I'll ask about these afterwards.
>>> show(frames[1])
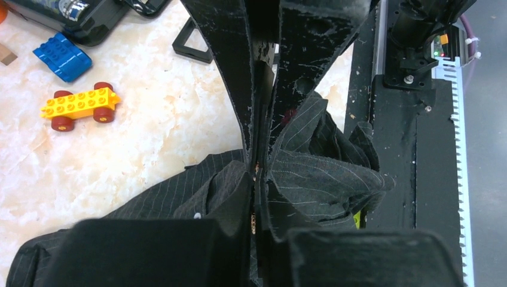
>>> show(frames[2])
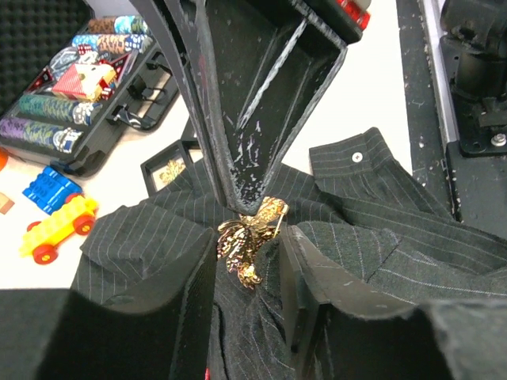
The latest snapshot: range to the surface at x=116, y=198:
0.486 m.
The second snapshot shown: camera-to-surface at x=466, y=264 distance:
0.309 m.
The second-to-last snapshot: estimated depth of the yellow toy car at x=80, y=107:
0.383 m.
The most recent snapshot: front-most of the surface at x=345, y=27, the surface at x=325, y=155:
The surface at x=345, y=27.
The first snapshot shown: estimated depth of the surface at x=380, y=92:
0.396 m.
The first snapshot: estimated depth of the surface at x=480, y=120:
0.371 m.
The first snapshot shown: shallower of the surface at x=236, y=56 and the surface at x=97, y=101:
The surface at x=236, y=56.
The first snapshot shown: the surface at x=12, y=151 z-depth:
0.398 m.
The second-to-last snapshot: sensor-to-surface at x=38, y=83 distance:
0.442 m.
